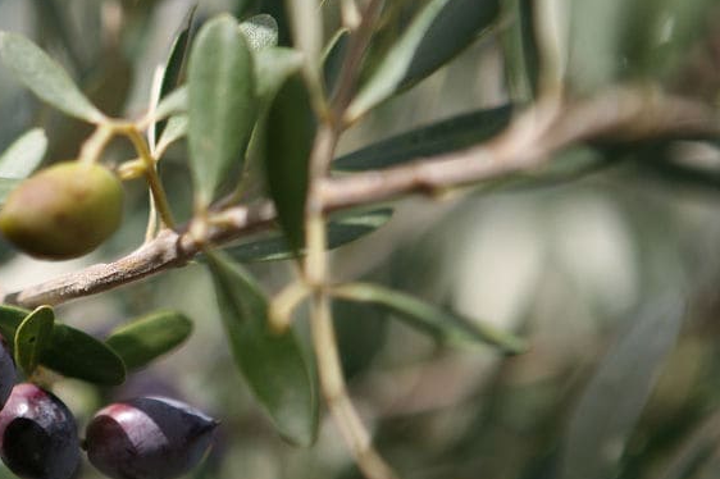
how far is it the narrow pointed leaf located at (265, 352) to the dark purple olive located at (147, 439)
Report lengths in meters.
I'd say 0.026 m.

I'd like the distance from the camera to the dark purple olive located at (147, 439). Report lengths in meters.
Its depth is about 0.299 m.

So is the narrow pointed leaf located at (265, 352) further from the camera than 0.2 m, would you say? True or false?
true

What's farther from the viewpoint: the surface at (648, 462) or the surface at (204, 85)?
The surface at (648, 462) is deeper.

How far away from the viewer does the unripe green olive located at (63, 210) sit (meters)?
I'd say 0.278 m.

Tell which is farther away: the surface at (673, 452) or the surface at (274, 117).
My answer is the surface at (673, 452).

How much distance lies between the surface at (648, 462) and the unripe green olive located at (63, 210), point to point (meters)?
~0.176 m

